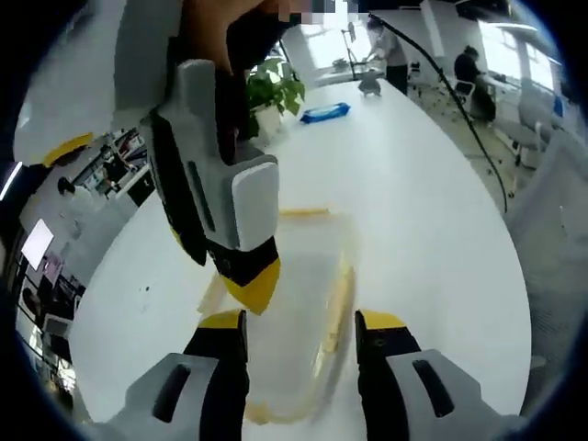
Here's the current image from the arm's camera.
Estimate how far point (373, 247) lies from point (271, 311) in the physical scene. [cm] 13.8 centimetres
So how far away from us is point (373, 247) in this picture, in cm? 21.6 centimetres
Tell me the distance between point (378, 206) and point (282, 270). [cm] 15.7 centimetres
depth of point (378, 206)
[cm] 25.9 centimetres
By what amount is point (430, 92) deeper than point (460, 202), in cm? 271.5 centimetres
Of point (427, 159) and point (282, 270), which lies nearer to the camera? Point (282, 270)
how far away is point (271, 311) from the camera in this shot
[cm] 19.7 centimetres
